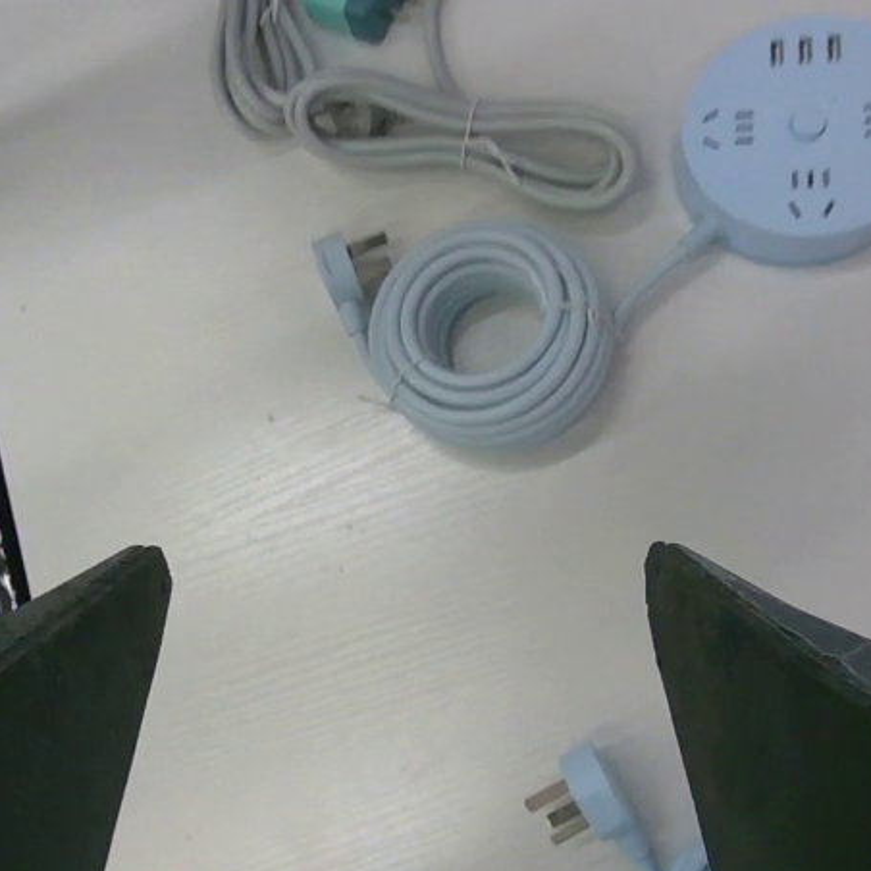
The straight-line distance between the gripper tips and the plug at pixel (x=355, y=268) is twenty-seven centimetres.
